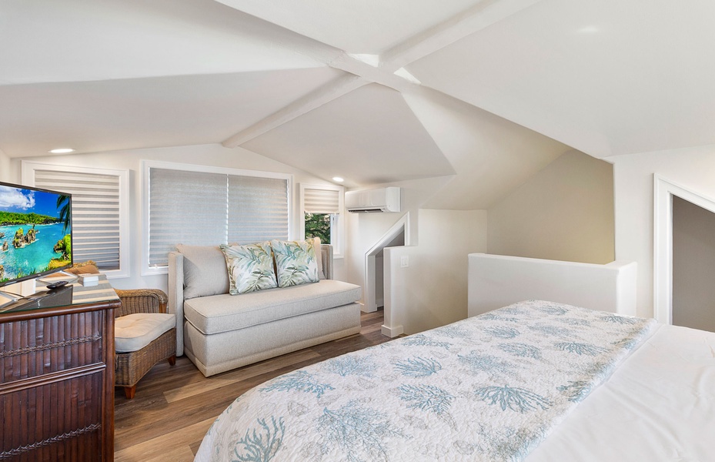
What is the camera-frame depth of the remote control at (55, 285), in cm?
181.2
